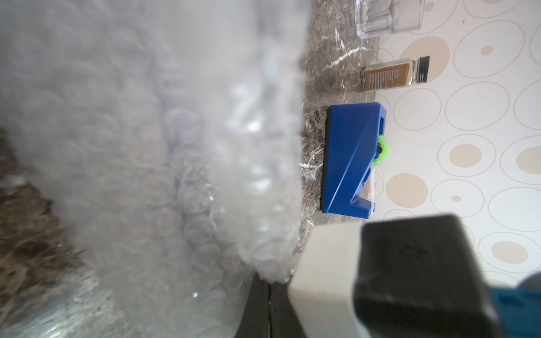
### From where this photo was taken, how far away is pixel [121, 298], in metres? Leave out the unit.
0.097

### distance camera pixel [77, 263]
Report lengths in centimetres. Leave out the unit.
8.3

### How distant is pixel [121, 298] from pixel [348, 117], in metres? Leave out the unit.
0.275

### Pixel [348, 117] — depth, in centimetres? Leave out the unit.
25.5

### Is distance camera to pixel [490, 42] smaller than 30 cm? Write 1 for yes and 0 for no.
0

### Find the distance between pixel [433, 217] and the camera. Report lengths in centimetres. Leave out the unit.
7.3

